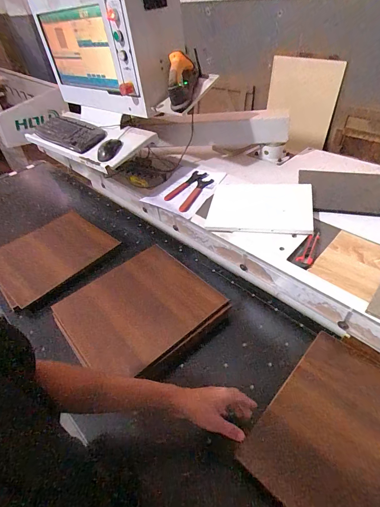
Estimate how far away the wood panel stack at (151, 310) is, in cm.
82.1
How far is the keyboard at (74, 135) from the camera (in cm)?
110.7
